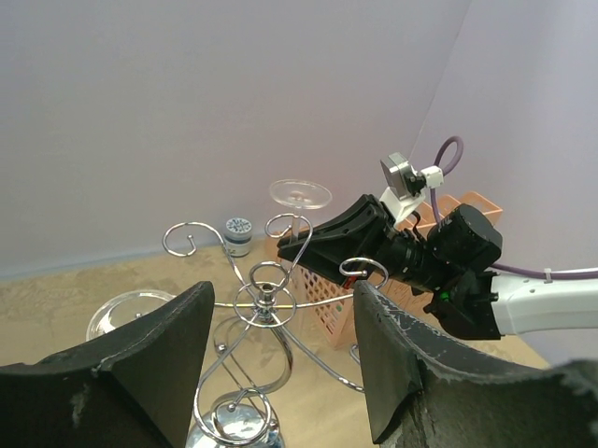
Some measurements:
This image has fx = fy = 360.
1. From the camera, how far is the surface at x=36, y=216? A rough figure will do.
66 cm.
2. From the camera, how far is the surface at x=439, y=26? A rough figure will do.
85 cm.
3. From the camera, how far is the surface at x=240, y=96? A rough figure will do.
72 cm.
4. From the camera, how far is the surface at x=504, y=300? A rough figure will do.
39 cm.
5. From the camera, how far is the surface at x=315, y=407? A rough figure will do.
59 cm.
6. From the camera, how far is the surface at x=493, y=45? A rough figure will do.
82 cm.
